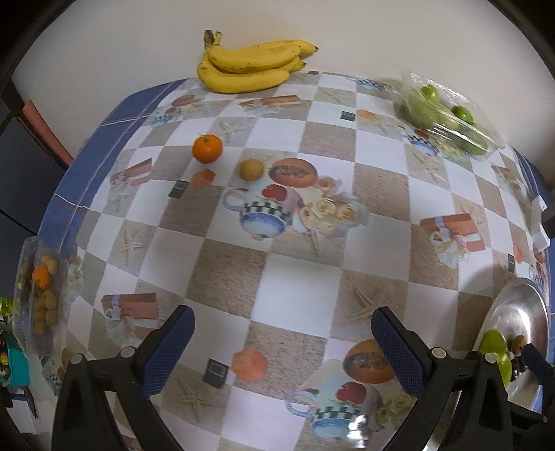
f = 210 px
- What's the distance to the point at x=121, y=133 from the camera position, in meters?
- ~0.310 meters
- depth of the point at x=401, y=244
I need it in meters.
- ~0.184 meters
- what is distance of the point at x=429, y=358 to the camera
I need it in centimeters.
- ~6.0 centimeters
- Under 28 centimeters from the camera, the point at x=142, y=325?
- Yes
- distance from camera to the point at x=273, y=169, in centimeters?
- ~22.6 centimeters
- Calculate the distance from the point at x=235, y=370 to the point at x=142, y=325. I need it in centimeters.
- ~10.8 centimeters
